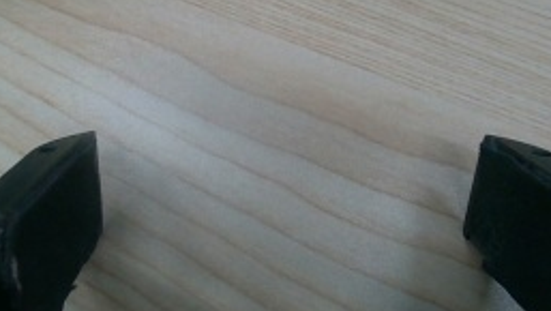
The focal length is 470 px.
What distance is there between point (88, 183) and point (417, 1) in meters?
0.103

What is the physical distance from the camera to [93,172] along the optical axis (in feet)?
0.275

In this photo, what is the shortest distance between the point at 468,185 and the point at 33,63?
11.2cm

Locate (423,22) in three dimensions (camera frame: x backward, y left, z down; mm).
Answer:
(-132, -41, -37)

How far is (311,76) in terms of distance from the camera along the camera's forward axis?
0.121 m

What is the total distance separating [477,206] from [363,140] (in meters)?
0.031

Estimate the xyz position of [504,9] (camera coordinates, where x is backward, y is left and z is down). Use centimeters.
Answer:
(-13.6, -6.5, -4.1)

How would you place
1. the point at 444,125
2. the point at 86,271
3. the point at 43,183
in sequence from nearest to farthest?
the point at 43,183, the point at 86,271, the point at 444,125

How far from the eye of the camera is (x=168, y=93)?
4.58 inches

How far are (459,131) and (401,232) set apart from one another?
0.102 feet

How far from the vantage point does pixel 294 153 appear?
11.1 cm

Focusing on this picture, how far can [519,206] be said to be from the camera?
7.9 centimetres

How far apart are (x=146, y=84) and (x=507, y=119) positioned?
0.091 meters

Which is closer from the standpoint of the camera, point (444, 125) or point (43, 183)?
point (43, 183)

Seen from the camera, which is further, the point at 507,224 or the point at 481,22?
the point at 481,22

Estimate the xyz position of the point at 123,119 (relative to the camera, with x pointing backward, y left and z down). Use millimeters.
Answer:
(-112, 38, -9)

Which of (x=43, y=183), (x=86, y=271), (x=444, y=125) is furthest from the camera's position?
(x=444, y=125)

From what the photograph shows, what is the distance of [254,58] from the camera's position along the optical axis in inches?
4.83

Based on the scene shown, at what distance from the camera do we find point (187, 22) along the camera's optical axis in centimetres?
12.6

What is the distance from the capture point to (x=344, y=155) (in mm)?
112

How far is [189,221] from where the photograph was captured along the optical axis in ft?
0.335

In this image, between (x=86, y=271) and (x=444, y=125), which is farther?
(x=444, y=125)

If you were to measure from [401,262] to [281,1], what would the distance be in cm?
7.7
